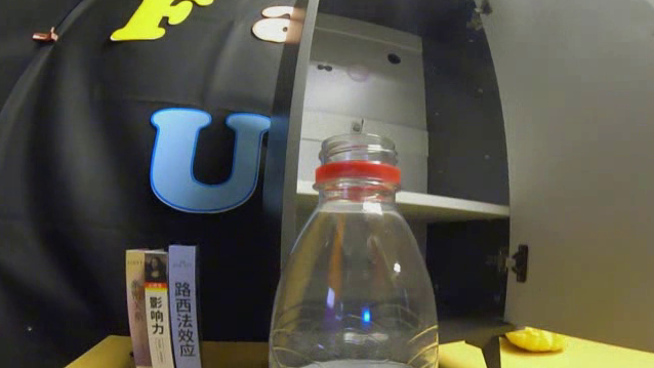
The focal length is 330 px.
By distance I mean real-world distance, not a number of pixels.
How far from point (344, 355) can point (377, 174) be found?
66mm

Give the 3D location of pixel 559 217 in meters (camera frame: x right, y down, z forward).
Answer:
(0.316, 0.035, 0.367)

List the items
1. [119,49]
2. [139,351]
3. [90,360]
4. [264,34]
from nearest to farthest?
[139,351], [90,360], [119,49], [264,34]

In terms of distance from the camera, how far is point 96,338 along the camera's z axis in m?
0.572

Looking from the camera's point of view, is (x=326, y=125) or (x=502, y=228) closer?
(x=502, y=228)

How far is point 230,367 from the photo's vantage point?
0.504 m

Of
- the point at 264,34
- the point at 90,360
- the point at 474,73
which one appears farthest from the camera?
the point at 264,34

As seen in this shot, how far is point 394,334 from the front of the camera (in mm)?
85

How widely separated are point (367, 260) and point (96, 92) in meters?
0.940

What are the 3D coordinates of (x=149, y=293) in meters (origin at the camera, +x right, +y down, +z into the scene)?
(-0.225, 0.141, 0.343)

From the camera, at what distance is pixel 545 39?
407 mm

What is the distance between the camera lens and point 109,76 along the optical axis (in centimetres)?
72.2

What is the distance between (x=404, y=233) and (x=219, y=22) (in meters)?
1.062

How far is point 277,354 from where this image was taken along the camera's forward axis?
0.304 feet

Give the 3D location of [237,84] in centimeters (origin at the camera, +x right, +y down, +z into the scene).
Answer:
(-24.4, -31.9, 84.7)

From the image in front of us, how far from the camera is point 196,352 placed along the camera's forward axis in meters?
0.366

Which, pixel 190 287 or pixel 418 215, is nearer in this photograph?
pixel 190 287

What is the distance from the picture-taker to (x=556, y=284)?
343 millimetres

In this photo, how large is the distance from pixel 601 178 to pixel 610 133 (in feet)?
0.234

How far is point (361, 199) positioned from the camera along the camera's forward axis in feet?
0.353

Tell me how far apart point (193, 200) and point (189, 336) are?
0.430 metres

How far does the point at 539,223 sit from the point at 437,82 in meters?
0.492

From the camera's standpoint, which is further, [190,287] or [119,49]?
[119,49]
